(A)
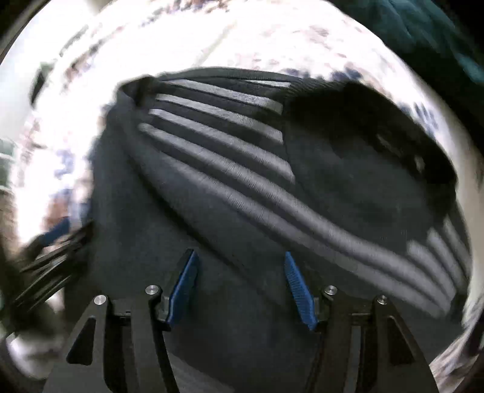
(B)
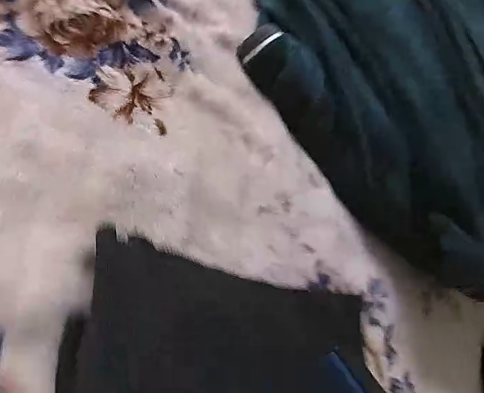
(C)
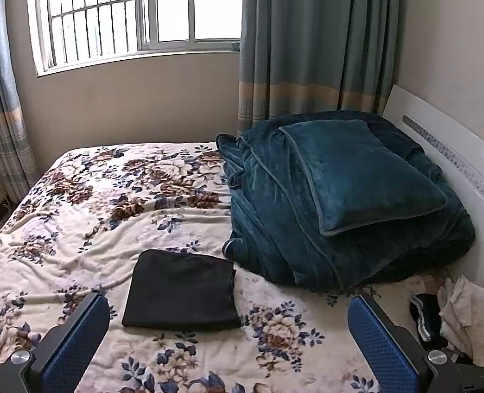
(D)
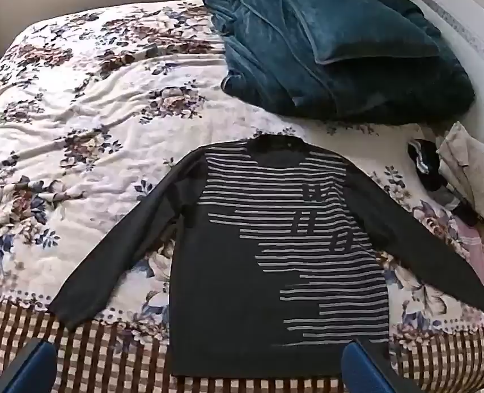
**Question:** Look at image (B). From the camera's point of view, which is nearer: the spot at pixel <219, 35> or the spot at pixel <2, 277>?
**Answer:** the spot at pixel <2, 277>

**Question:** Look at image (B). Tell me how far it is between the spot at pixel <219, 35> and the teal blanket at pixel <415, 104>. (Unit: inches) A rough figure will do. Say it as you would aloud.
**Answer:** eight inches

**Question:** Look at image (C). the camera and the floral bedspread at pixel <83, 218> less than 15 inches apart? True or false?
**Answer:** false

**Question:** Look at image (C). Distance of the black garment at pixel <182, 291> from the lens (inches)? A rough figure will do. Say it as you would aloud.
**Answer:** twenty-nine inches

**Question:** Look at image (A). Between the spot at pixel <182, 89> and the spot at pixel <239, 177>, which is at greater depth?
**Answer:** the spot at pixel <182, 89>

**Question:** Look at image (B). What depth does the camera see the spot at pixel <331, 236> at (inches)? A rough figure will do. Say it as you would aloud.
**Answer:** fifteen inches

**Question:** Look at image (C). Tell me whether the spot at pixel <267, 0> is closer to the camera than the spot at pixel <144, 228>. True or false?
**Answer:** false

